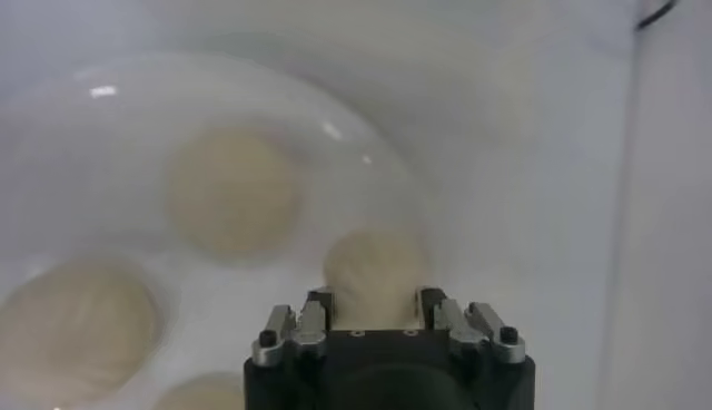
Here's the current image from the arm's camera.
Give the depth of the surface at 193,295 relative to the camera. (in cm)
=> 24.0 cm.
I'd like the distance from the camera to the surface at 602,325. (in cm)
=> Roughly 33.7 cm.
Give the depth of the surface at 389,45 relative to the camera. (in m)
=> About 0.275 m.
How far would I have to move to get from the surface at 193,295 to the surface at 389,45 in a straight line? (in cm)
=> Looks like 22.5 cm.
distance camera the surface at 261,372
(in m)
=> That's 0.137 m.
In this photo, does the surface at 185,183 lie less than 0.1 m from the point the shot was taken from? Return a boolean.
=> false
